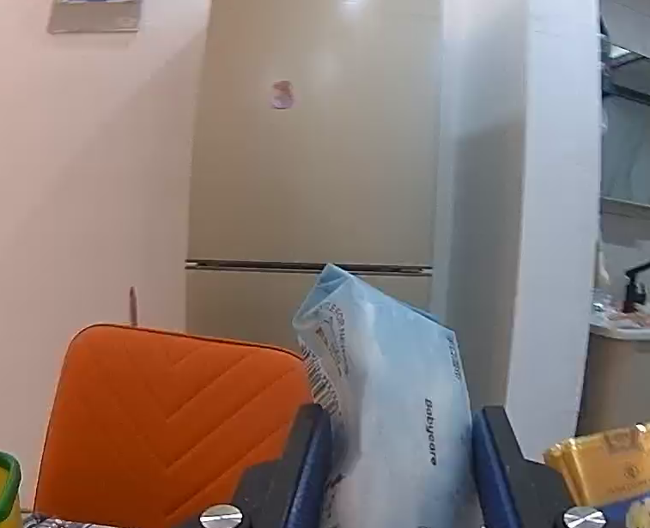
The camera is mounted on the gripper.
I wonder if the surface at column 580, row 361 is further away from the camera than the surface at column 108, row 273. (yes/no)
No.
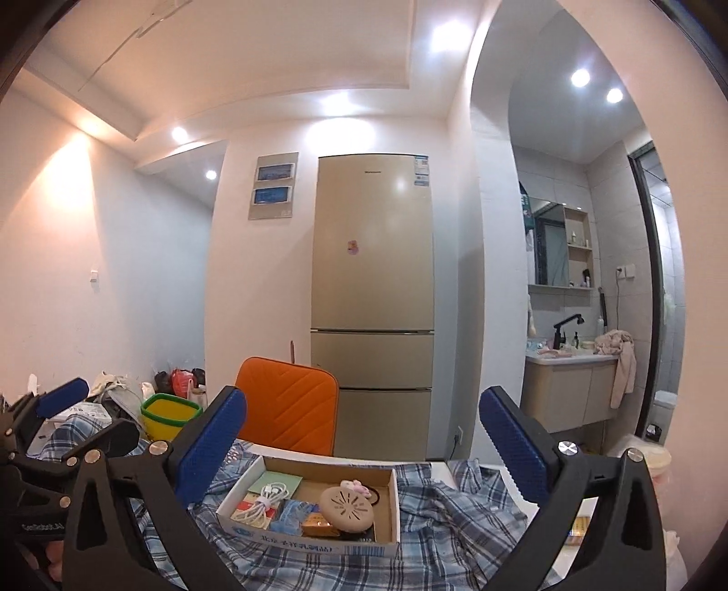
I wonder if the surface at column 409, row 435 is further away from the camera than the surface at column 167, row 317. (yes/no)
No.
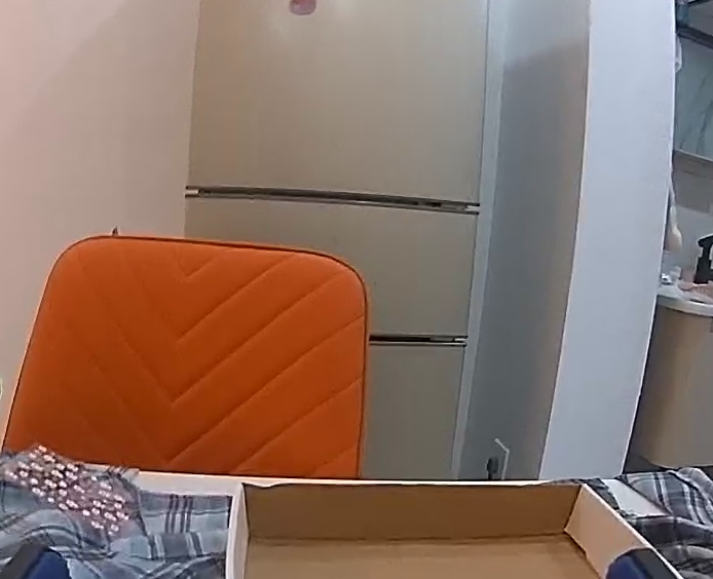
I wonder if the surface at column 327, row 304 is further away from the camera than the surface at column 428, row 133. (yes/no)
No.
